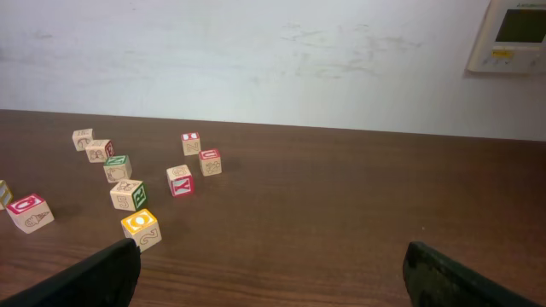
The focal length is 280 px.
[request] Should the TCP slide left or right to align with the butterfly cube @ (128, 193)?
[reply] Left
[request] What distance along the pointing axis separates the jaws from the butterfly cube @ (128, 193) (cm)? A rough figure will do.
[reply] 23 cm
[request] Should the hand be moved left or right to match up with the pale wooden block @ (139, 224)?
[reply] Left
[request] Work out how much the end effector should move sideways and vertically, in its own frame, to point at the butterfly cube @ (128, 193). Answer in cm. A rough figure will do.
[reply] Left 18 cm, then down 12 cm
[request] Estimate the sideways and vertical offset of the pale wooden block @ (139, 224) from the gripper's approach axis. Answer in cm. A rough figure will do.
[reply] Left 15 cm, then down 13 cm
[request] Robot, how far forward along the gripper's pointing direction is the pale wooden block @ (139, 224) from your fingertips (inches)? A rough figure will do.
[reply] 7 in
